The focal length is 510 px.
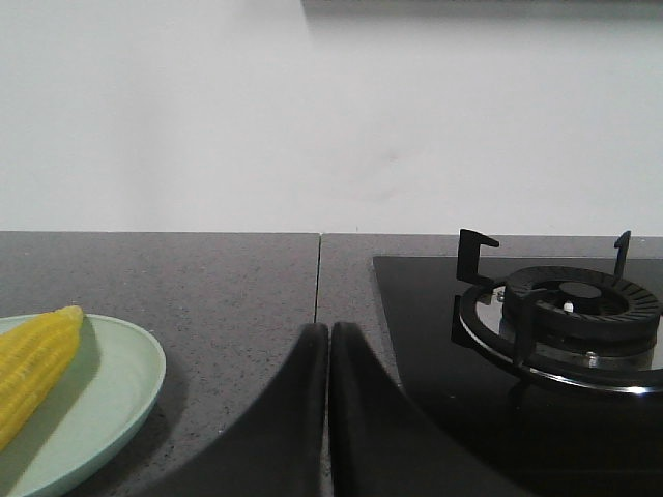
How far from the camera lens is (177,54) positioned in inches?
23.74

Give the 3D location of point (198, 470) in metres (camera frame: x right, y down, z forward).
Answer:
(-0.016, 0.029, 0.063)

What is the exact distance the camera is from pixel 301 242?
0.619m

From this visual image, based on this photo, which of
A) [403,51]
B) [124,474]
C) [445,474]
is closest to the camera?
[445,474]

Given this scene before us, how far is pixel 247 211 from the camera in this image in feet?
2.185

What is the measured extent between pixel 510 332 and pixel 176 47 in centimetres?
47.6

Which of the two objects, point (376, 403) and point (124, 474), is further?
point (124, 474)

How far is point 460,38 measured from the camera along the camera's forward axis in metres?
0.604

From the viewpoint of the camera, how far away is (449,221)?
679mm

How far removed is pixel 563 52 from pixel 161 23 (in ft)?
1.534

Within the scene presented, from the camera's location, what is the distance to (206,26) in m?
0.594

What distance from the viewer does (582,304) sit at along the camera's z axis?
15.80 inches

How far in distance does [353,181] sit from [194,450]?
43.5 cm

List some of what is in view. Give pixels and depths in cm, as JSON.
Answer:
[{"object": "green plate", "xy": [113, 383], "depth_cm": 32.3}, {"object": "black pan support", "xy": [525, 329], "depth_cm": 36.3}]

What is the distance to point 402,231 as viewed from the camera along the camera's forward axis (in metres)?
0.680

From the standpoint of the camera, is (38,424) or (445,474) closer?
(445,474)

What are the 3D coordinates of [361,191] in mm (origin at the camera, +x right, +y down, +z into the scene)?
(39, -51, 662)

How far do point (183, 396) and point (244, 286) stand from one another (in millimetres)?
178
